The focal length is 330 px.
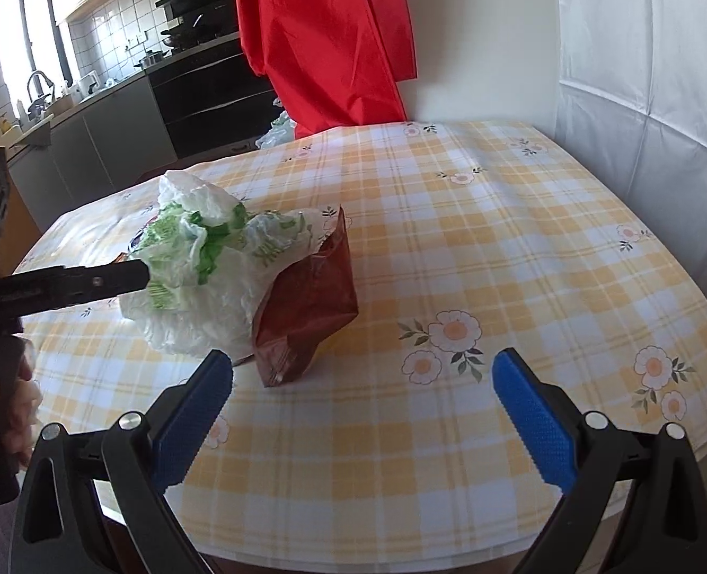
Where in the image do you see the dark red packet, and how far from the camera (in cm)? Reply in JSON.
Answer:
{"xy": [309, 305], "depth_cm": 20.2}

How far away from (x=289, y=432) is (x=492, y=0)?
65.1 centimetres

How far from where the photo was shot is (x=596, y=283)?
9.05 inches

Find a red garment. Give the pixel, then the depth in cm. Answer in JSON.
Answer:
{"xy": [321, 18], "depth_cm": 37.3}

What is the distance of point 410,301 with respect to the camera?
25.7 cm

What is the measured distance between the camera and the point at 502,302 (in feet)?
0.787

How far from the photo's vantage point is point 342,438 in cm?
19.1

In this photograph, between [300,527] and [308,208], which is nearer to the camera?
[300,527]

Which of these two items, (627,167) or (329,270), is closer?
(329,270)

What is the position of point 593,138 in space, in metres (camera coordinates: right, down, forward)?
(0.452, -0.270, 0.442)

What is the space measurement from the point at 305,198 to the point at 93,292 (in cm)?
29.4

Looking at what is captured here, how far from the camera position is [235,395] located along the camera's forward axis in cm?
22.1

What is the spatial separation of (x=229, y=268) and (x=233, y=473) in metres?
0.142

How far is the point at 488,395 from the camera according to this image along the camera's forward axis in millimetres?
192

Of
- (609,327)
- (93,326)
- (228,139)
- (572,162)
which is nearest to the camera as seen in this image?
(609,327)

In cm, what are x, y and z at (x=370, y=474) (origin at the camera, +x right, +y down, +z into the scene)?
(0.9, 11.2, 17.2)

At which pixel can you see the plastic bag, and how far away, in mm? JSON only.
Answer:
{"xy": [199, 272], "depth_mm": 207}

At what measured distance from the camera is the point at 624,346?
0.606 feet

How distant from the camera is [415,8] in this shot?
37.3 centimetres

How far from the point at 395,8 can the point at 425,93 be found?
0.171 metres
